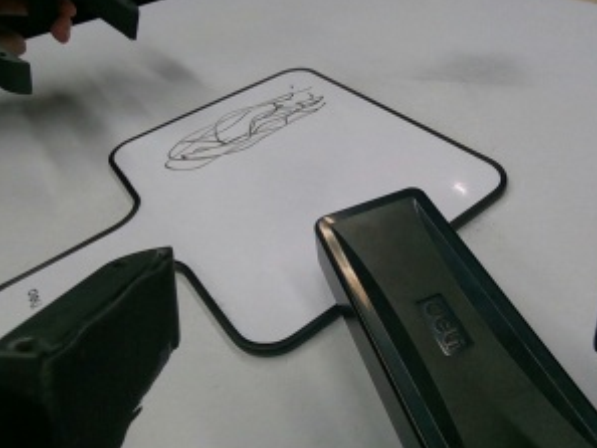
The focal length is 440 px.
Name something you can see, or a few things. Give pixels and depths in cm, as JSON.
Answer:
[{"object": "eraser", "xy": [459, 320], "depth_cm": 13.6}]

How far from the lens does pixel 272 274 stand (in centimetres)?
20.1

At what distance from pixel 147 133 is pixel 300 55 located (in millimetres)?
146

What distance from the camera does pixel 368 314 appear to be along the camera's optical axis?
0.143 meters

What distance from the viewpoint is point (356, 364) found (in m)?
0.164

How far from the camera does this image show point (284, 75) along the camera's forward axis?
34.4 cm

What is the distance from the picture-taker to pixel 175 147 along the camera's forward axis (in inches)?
11.65

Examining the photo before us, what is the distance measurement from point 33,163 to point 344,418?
283 mm

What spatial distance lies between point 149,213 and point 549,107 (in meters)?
0.248

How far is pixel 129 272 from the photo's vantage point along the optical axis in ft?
0.255

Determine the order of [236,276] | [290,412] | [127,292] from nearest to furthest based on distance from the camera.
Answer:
[127,292]
[290,412]
[236,276]

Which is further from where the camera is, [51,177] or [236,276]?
[51,177]

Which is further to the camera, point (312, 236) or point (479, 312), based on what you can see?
point (312, 236)

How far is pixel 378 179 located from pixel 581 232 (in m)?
0.101

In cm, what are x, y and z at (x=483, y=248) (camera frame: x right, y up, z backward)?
(8.5, -1.1, -19.2)

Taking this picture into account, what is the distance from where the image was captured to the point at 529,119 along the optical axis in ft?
0.835

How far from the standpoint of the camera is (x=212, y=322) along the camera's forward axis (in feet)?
0.630

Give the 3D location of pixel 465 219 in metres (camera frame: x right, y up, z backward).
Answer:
(0.080, 0.002, -0.203)
